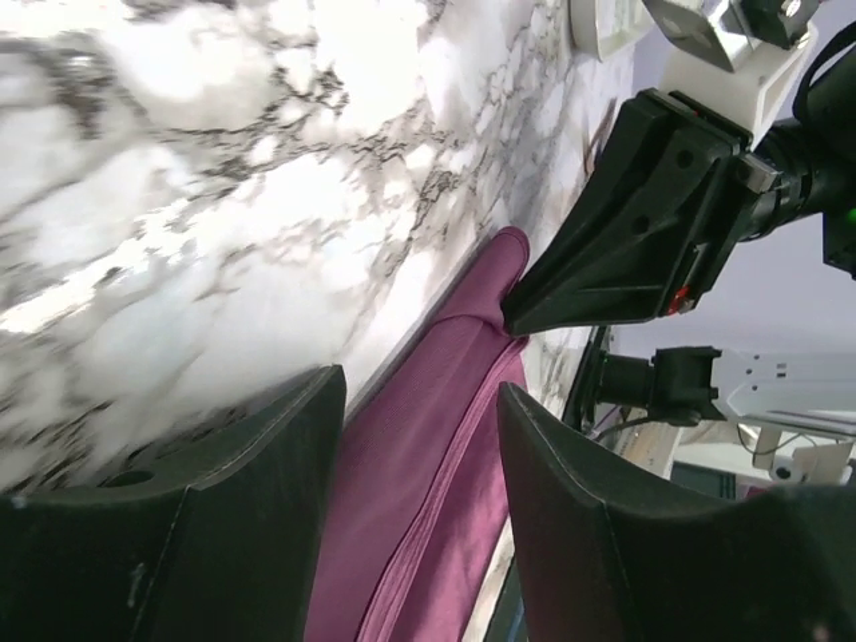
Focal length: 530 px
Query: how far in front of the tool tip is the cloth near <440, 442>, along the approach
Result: 1.9cm
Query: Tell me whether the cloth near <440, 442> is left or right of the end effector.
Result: right
